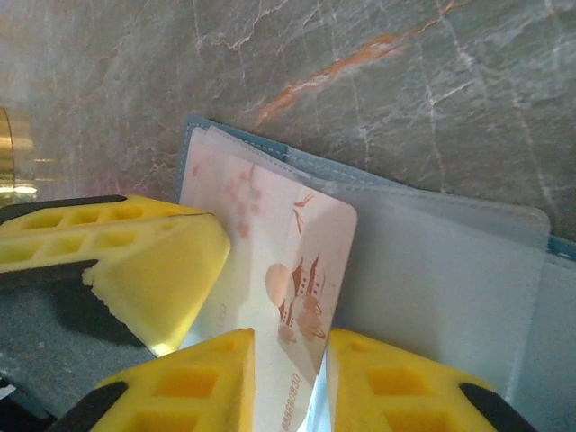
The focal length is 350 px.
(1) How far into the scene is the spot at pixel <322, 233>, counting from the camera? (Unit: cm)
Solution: 8.9 cm.
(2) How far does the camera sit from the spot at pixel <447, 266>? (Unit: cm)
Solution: 8.0 cm.
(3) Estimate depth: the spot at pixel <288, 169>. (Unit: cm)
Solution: 10.3 cm.
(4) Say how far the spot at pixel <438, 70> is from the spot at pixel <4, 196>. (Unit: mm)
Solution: 483 mm.
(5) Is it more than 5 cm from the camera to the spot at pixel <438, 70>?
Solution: Yes.
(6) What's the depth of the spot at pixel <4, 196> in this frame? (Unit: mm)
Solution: 399 mm.
